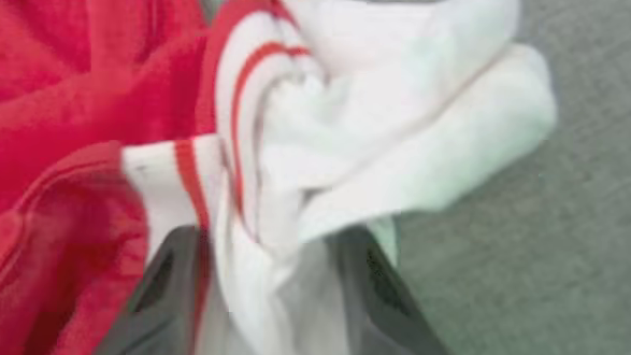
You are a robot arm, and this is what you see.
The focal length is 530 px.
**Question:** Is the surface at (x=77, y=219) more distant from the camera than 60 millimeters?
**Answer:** Yes.

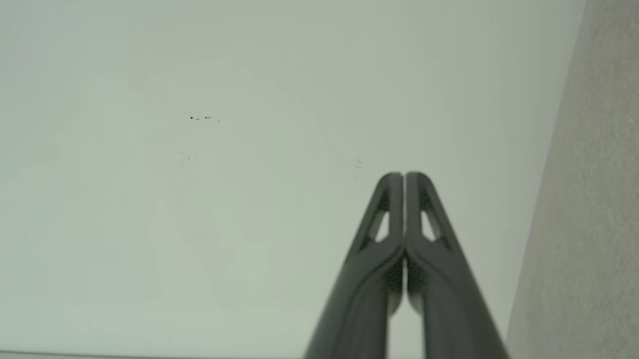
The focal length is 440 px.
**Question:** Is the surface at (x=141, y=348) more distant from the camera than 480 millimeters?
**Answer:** Yes.

